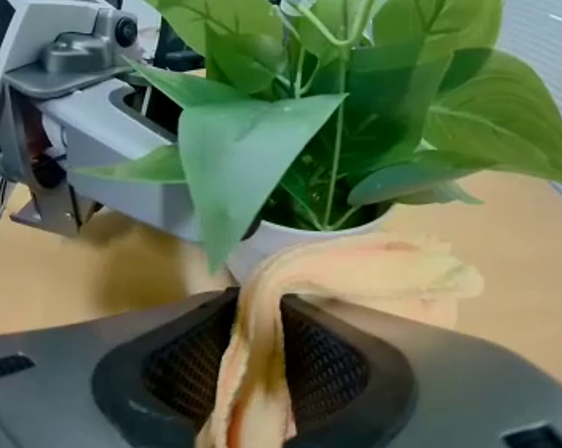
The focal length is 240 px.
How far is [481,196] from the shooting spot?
1.058 feet

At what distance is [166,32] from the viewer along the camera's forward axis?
3.233 ft

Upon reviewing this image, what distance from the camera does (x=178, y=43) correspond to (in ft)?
3.327

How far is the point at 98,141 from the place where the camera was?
7.4 centimetres

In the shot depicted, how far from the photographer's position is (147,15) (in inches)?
59.45

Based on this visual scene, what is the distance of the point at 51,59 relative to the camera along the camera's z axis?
68 mm

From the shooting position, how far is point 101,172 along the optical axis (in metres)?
0.077
